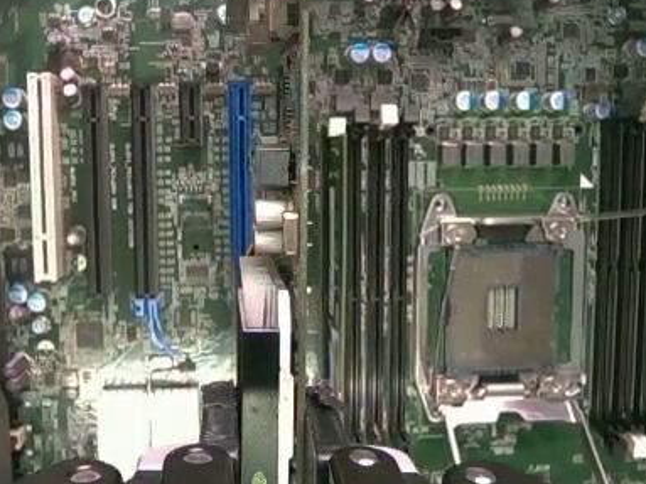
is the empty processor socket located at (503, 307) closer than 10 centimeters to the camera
No
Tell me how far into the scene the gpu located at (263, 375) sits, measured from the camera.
Looks like 13.1 centimeters.
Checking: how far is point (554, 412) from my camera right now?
It's about 31.1 centimeters away.
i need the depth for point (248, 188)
It's about 27.9 centimeters away.
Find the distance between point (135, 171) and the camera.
I'd estimate 27.4 centimeters.
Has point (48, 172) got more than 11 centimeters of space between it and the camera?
Yes
